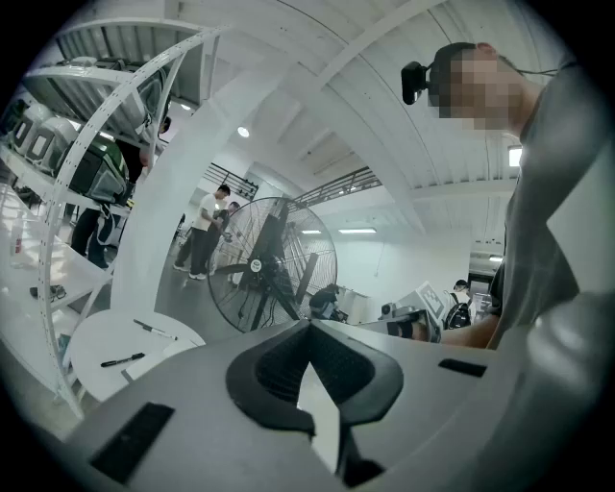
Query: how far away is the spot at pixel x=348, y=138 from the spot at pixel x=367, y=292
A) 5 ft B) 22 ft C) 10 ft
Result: C)
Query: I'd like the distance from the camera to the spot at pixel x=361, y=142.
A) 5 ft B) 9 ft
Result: A)
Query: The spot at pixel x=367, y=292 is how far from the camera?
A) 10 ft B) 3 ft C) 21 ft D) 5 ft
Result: A)
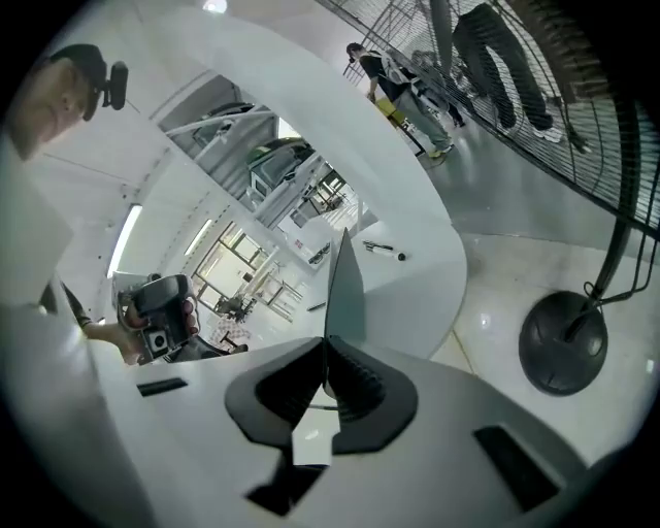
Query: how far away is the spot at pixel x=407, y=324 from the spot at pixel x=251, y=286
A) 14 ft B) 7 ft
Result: B)
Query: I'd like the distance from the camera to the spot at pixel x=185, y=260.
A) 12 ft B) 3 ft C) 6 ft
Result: A)
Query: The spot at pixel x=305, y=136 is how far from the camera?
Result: 2 ft.
